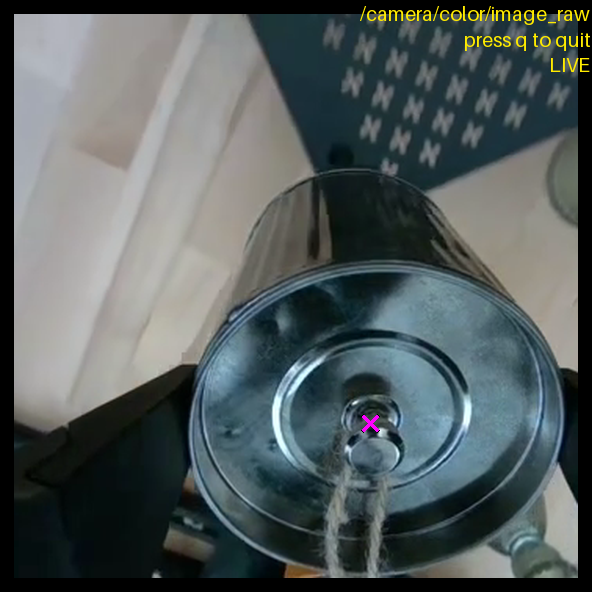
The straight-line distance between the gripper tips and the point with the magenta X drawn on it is 0.015 m.
